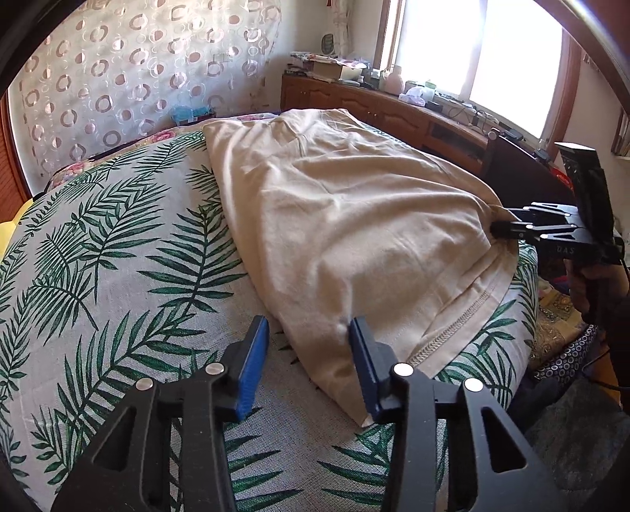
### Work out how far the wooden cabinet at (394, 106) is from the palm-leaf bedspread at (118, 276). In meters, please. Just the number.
1.490

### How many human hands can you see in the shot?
There is one human hand visible, at the right edge.

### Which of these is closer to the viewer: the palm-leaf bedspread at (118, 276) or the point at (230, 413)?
point at (230, 413)

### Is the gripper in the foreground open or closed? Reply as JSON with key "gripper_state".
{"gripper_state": "open"}

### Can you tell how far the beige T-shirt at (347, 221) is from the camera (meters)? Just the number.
0.166

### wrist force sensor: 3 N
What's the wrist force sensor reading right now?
The wrist force sensor reads 3 N.

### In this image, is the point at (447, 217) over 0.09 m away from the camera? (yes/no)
Yes

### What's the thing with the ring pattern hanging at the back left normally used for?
It's a curtain, normally used to cover a window or opening for privacy and to block light.

